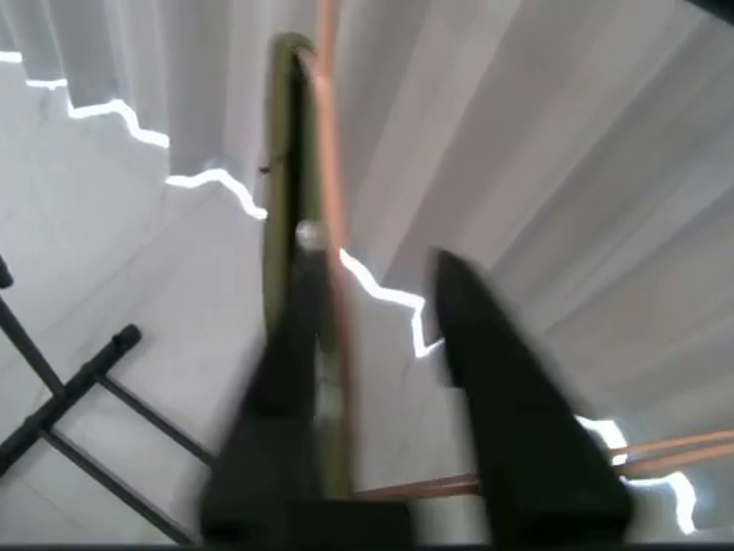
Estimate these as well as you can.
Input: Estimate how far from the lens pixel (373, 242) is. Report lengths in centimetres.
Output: Approximately 127.3 cm.
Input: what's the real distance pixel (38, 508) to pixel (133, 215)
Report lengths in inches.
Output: Close to 28.4 in.
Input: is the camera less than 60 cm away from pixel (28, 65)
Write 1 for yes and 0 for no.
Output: 0
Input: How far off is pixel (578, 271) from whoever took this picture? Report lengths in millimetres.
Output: The depth is 980 mm.
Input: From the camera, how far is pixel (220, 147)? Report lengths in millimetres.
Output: Close to 1328 mm.
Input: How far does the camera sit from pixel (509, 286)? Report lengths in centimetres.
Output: It's about 109.2 cm away.
